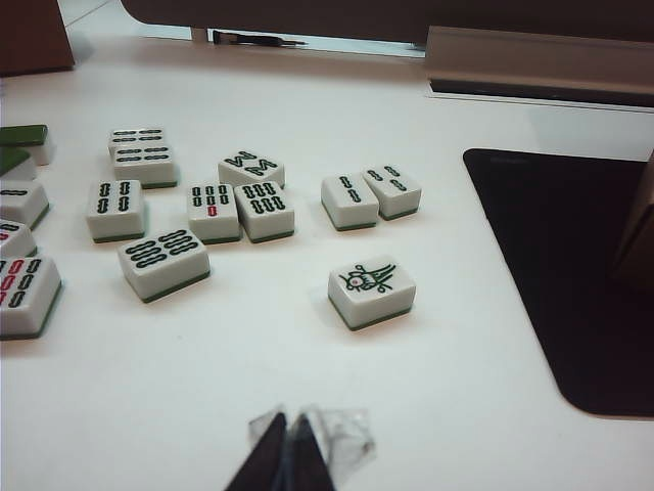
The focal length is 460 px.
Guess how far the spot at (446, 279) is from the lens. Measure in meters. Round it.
Approx. 0.31 meters.
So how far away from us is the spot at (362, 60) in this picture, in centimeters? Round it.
Approx. 67 centimeters.
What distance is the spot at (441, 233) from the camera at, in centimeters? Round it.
Approx. 35 centimeters.
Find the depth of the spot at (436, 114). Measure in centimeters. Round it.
Approx. 53 centimeters.
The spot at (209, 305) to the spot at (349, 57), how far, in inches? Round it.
Approx. 20 inches.
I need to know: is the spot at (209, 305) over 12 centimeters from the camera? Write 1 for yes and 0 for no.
1
